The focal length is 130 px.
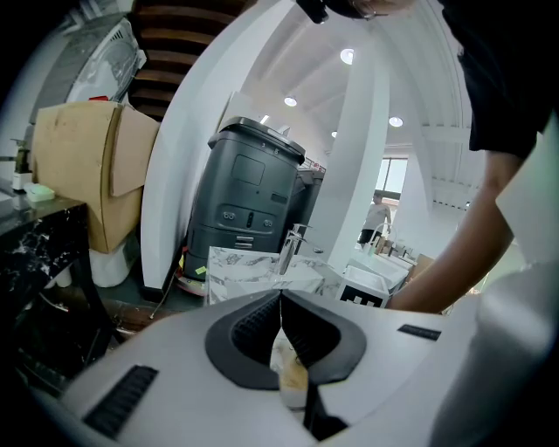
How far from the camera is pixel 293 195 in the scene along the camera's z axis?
116.2cm

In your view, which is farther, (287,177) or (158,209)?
(287,177)

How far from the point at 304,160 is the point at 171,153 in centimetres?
69.5

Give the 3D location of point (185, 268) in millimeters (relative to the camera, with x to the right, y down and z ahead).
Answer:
(-542, 252, 651)

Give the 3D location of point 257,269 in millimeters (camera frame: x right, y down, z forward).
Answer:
(-69, 140, 400)

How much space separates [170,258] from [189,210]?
600 millimetres

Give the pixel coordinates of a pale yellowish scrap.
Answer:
[289,371]

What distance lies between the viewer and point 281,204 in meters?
0.789

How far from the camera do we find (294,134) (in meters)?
4.283

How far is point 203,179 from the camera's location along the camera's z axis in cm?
61.0

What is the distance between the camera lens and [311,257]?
543 millimetres

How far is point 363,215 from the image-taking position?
0.653 metres

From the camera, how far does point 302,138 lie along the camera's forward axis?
4.354m

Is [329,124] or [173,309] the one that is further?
[329,124]

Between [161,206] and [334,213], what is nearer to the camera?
[161,206]

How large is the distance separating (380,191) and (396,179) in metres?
0.878

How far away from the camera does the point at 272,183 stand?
2.337 feet

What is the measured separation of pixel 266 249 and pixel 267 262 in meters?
0.395
